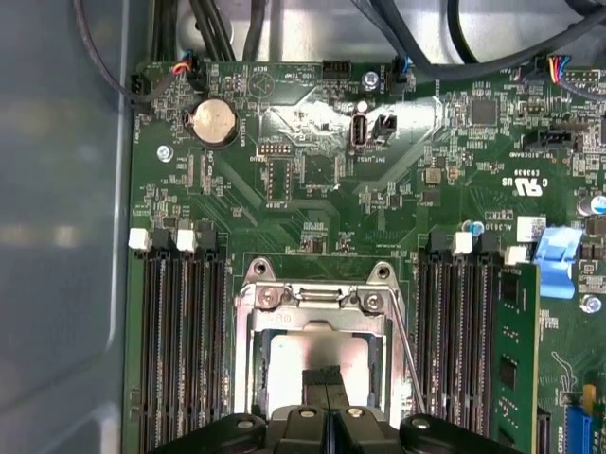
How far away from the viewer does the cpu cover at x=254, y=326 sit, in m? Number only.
0.166
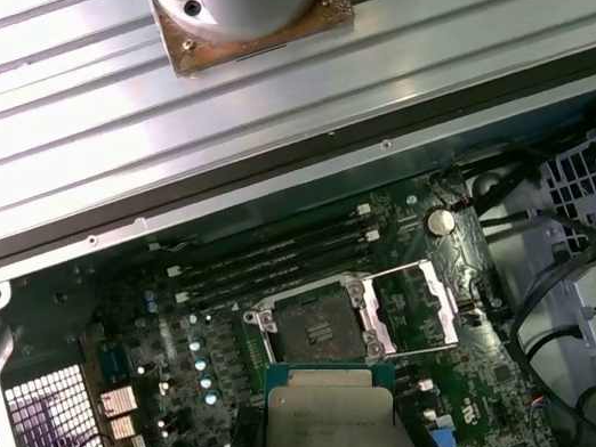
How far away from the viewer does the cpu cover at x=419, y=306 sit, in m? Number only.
0.340
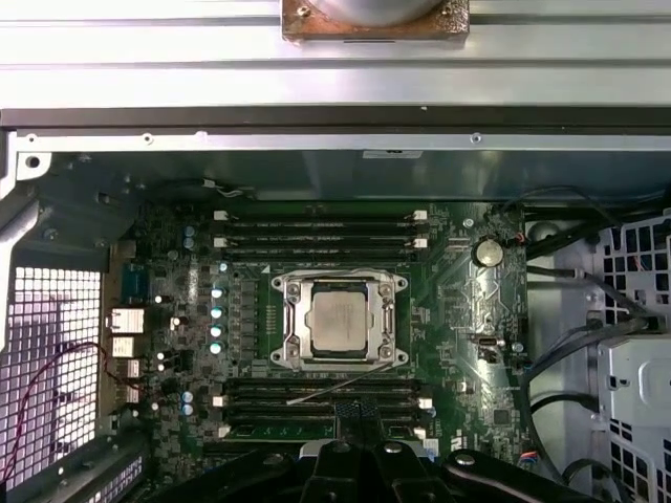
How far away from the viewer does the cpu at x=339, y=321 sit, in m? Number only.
0.307
